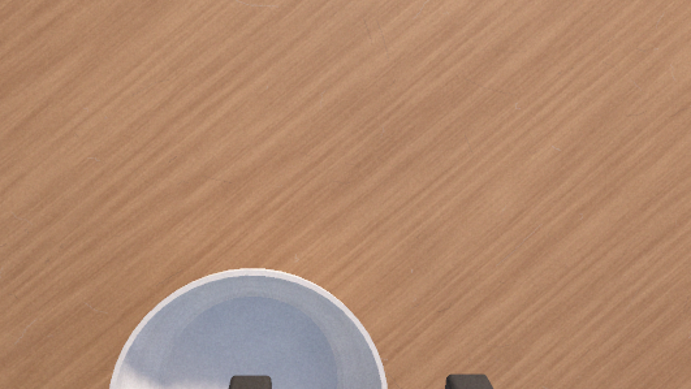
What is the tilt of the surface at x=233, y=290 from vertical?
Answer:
45°.
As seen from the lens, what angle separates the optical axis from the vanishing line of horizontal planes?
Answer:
80°.
